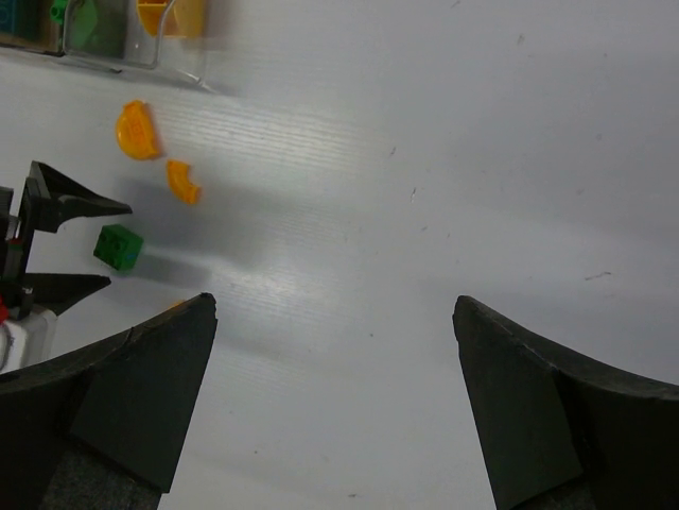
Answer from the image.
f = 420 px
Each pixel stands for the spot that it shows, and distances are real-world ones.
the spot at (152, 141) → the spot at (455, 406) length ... 13.8 inches
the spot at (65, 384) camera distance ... 2.9 inches
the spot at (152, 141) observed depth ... 14.5 inches
